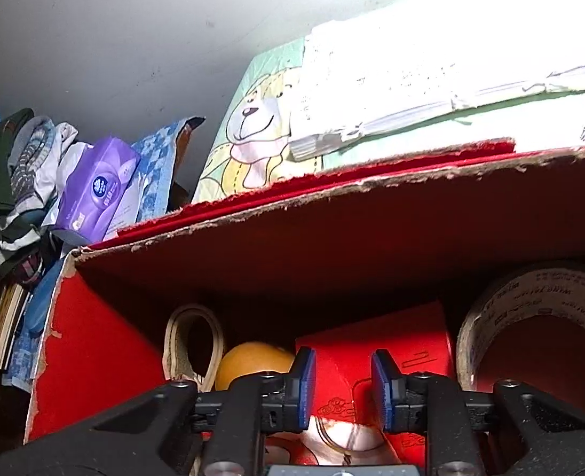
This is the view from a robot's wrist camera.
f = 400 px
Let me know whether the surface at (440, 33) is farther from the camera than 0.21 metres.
yes
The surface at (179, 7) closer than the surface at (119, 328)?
no
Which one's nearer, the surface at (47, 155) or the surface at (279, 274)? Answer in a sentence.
In this photo, of the surface at (47, 155) and the surface at (279, 274), the one closer to the camera is the surface at (279, 274).
